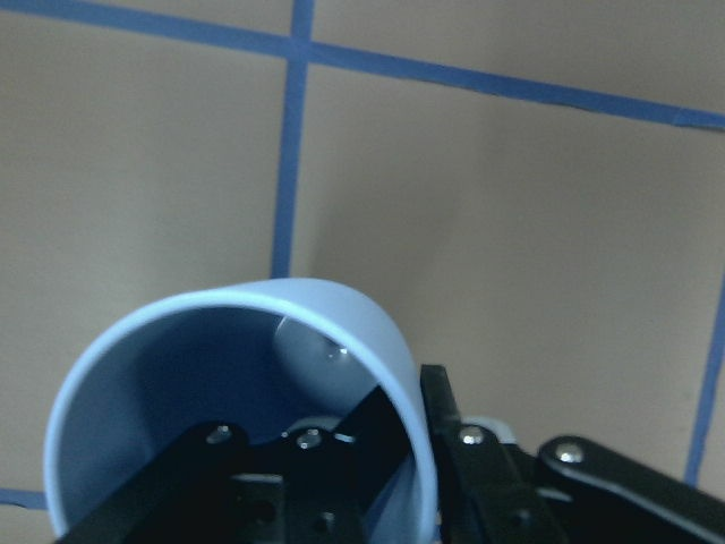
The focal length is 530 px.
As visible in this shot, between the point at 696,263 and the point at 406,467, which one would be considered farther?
the point at 696,263

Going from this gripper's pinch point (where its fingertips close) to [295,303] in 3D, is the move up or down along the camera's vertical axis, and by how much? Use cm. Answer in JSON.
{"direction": "up", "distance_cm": 3.0}

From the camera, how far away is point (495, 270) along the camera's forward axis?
27.1 centimetres

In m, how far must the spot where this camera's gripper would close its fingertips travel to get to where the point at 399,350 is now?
0.026

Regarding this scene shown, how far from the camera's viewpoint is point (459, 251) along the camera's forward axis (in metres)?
0.268

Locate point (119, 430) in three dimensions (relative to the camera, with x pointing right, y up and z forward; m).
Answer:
(-0.066, -0.042, 0.138)

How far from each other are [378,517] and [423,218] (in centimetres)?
16.0

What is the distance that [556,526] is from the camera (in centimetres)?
7.9

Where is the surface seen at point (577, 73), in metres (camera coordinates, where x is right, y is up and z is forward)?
(0.101, 0.097, 0.261)

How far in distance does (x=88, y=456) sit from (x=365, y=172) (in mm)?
174

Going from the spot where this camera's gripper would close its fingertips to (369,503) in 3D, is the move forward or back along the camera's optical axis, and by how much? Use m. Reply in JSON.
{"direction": "back", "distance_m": 0.049}

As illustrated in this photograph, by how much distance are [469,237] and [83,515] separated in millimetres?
200

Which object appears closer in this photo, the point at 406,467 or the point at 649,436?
the point at 406,467

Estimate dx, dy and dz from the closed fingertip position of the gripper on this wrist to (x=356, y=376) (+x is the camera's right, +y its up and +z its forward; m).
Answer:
(-0.018, -0.009, 0.078)

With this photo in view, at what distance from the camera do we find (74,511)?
0.121m

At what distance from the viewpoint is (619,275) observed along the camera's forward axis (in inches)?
10.94

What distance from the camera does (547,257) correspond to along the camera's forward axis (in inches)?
10.75

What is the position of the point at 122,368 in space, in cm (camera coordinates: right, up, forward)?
(-6.5, -2.6, 13.9)

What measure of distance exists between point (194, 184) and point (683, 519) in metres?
0.230

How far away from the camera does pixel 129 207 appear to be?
9.93 inches

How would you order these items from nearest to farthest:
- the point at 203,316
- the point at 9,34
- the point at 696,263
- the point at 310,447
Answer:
the point at 310,447, the point at 203,316, the point at 9,34, the point at 696,263

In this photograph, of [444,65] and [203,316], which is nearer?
[203,316]

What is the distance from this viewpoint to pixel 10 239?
0.818 feet

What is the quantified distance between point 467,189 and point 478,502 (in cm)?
19.5

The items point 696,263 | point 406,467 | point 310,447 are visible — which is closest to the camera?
point 310,447

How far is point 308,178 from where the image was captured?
0.257m

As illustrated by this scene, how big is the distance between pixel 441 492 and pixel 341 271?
0.161 meters
